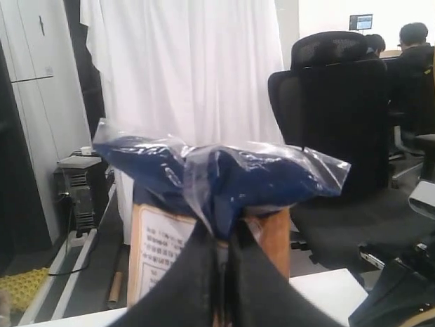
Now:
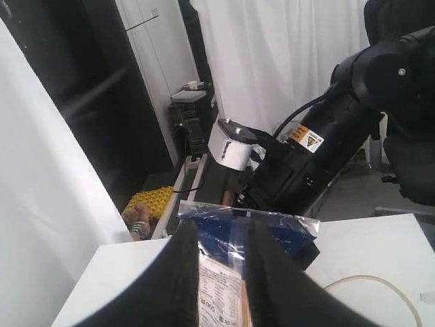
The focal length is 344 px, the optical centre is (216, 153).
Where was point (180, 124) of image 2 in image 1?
[66, 192]
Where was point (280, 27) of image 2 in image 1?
[185, 97]
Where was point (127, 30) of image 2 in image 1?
[13, 82]
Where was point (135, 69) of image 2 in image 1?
[17, 126]
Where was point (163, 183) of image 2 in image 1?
[35, 264]
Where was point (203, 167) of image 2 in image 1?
[90, 244]
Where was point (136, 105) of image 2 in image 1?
[12, 167]
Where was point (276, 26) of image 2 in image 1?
[182, 96]
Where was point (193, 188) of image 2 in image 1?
[75, 269]
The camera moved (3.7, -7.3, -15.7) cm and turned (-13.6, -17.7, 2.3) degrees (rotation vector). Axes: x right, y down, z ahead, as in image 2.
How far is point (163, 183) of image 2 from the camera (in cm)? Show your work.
Match in image 1: (35, 264)
Lens distortion: small
Corrected for the turn = (35, 264) rotated by (13.6, 17.7, -2.3) degrees = (162, 176)
Disparity in y = 176 − 183 = -7 px, too small to triangulate
Depth ≈ 286.9 cm
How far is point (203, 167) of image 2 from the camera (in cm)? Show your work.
Match in image 1: (90, 244)
Lens distortion: small
Corrected for the turn = (90, 244) rotated by (13.6, 17.7, -2.3) degrees = (206, 159)
Disparity in y = 159 − 167 = -8 px, too small to triangulate
Depth ≈ 292.7 cm
